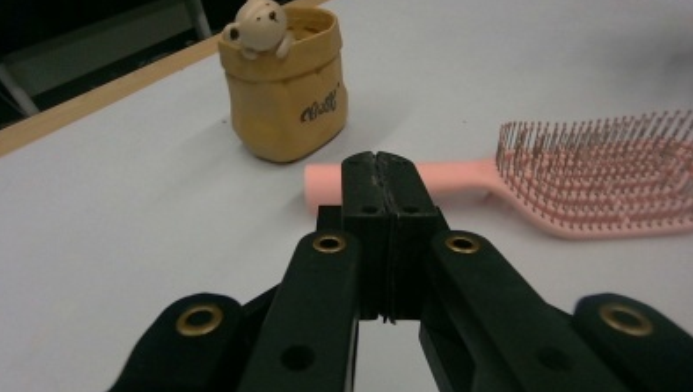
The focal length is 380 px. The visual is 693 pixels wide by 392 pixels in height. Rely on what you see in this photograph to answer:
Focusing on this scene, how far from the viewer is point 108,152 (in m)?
0.296

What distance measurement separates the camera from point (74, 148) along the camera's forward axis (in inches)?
11.97

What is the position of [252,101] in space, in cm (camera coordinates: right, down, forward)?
(-5.8, -5.9, 23.6)

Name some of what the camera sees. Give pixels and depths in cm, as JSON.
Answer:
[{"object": "handle", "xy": [328, 176], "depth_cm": 21.0}, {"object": "pot", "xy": [285, 76], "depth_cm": 22.3}]

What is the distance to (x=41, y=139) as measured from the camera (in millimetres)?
318

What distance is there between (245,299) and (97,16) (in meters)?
1.683

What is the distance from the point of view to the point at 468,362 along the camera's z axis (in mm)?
69

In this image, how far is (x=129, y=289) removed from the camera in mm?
198

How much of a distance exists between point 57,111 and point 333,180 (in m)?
0.360

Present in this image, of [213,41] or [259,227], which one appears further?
[213,41]

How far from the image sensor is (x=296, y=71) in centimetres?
22.4

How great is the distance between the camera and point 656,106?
0.280 metres

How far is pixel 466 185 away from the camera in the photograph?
0.683ft

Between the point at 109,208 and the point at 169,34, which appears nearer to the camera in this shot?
the point at 109,208

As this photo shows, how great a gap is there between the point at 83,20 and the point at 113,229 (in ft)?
5.162

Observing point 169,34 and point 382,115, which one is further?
point 169,34

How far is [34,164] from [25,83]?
138.8cm

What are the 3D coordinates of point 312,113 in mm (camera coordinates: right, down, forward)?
(-22, -53, 246)
